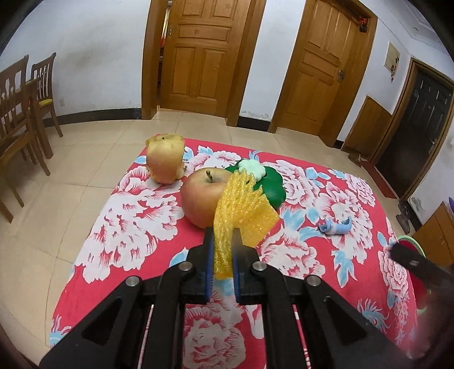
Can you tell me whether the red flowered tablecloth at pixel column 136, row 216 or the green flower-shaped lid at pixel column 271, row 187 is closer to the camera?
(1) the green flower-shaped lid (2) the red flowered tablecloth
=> 2
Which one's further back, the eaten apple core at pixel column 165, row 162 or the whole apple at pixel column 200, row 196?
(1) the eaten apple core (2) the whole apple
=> 1
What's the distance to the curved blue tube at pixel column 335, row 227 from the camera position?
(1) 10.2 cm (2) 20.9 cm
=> 2
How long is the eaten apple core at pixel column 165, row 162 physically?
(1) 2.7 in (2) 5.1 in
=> 1
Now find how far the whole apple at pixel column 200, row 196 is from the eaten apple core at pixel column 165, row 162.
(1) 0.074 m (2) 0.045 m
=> 1
